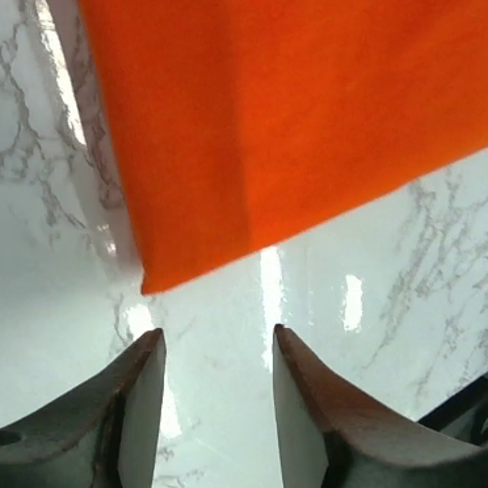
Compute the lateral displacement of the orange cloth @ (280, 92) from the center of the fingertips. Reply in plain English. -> 18 mm to the right, roughly.
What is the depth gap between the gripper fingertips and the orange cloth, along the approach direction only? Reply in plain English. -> Looks like 50 mm.
